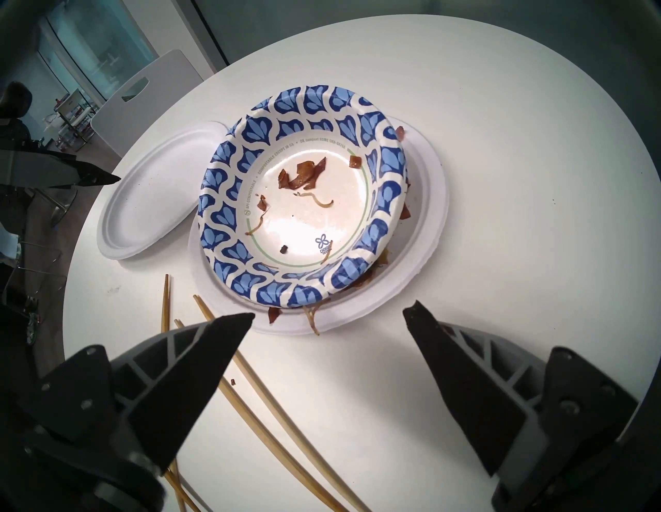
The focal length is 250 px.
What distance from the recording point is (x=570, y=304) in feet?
0.487

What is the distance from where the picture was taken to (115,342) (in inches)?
9.68

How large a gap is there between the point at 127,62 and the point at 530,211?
3920 mm

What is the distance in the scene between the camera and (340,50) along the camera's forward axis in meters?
0.436

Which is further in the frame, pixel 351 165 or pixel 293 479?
pixel 351 165

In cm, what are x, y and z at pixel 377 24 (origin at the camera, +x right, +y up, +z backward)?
(10.8, 48.7, -46.9)

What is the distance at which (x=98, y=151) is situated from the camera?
291.0 cm

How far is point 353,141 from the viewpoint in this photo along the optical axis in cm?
20.4

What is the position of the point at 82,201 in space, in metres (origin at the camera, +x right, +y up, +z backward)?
(-2.671, 0.533, -2.285)

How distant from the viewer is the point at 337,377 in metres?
0.173

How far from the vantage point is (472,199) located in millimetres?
210

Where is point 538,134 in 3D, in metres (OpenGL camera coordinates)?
(0.222, 0.122, -0.224)

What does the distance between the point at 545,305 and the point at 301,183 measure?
0.218 meters

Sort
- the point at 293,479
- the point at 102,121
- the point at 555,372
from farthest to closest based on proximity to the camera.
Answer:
the point at 102,121
the point at 293,479
the point at 555,372

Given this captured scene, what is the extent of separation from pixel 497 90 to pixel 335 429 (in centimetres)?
39.7

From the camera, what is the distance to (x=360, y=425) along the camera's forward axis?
15.4cm

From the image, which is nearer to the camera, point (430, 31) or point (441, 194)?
point (441, 194)

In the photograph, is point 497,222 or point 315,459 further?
point 497,222

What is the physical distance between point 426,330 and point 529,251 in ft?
0.482

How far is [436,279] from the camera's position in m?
0.187

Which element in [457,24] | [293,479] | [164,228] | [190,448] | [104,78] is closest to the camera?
[293,479]

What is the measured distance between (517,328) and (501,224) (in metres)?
0.085

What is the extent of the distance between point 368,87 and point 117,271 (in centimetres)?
43.1
